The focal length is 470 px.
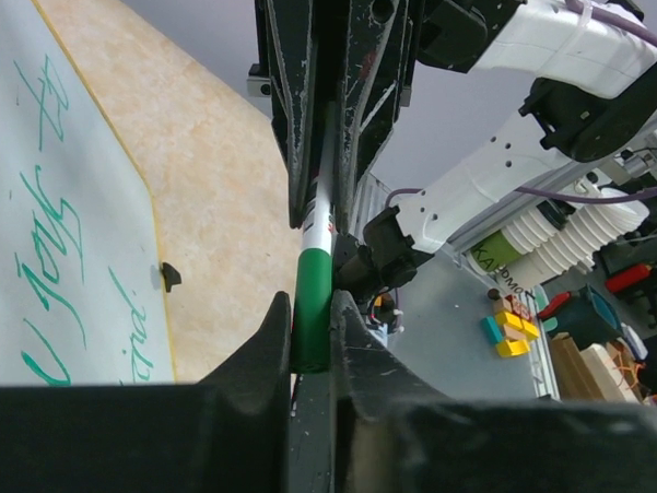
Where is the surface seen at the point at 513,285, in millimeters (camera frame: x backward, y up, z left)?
(-1043, -86, -403)

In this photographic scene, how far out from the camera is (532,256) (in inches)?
39.22

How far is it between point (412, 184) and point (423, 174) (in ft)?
0.10

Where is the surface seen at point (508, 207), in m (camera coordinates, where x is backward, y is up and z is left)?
(-0.942, 0.078, -0.356)

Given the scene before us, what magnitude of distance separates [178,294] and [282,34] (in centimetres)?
39.1

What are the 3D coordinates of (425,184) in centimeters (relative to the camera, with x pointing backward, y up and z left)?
(-94.1, 12.3, -19.2)

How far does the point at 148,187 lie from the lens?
0.51 metres

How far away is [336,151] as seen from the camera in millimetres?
168

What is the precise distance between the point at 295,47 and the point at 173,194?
0.45 meters

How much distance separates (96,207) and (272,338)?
11.18 inches

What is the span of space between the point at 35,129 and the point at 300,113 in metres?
0.19

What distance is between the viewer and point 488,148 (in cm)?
52.9

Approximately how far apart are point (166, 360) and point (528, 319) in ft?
2.72

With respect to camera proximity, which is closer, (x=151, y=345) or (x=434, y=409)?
(x=434, y=409)

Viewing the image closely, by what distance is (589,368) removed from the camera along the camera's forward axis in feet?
5.37

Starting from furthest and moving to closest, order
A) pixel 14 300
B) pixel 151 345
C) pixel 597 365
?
pixel 597 365 → pixel 151 345 → pixel 14 300

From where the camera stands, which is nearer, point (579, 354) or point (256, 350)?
point (256, 350)

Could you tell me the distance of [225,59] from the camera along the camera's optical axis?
2.658 ft

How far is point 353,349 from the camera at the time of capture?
0.318ft

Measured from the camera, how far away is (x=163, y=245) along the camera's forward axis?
1.736 feet

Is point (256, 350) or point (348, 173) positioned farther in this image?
point (348, 173)

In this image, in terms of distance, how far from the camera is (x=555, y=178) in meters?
0.83

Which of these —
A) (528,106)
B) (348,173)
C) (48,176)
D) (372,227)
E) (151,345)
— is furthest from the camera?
(372,227)
